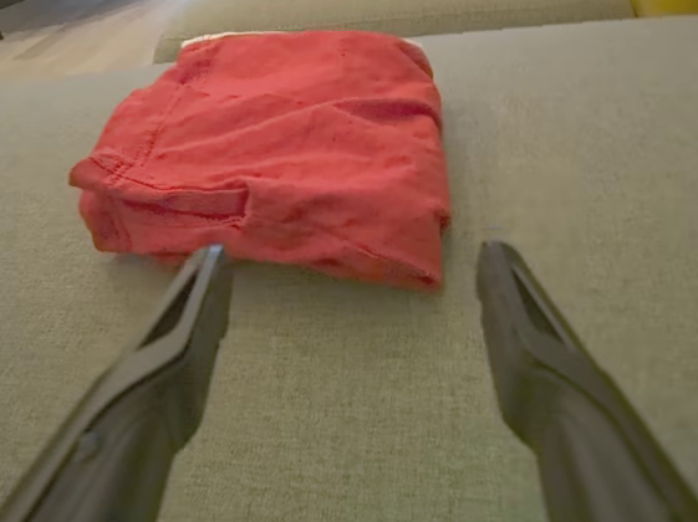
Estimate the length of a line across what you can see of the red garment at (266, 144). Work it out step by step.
Physical size: about 16.0 cm
Opposite edges: (106, 126), (444, 166)
Size in the image = sqrt((444 - 106)^2 + (166 - 126)^2) = 340 px
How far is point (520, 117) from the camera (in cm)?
32.8
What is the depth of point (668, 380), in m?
0.196
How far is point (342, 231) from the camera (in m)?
0.221
